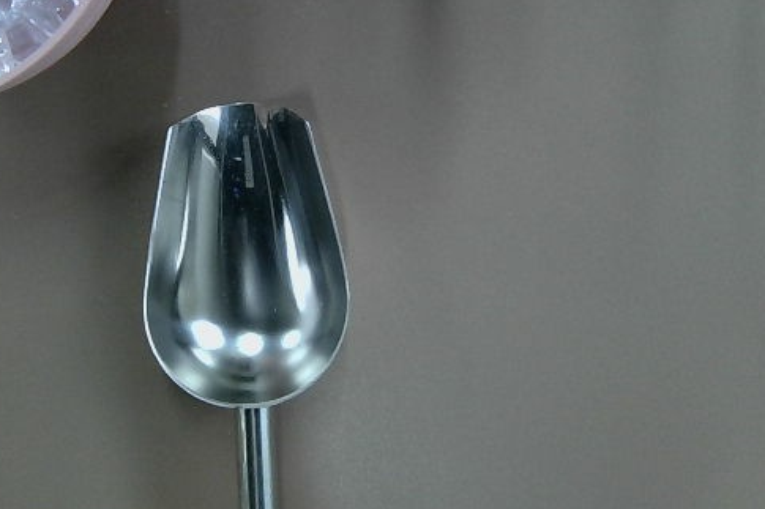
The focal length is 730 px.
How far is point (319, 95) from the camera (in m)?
0.372
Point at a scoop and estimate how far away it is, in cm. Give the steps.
Pixel: (246, 267)
Edges: (152, 350), (336, 350)
Size in pixels = 336 - 152 = 184 px
Real size ≈ 8.6 cm
Distance from the camera = focal length · real size / size in pixels = 730 · 8.6 / 184 = 34.1 cm
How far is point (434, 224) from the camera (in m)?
0.375
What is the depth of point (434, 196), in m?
0.374
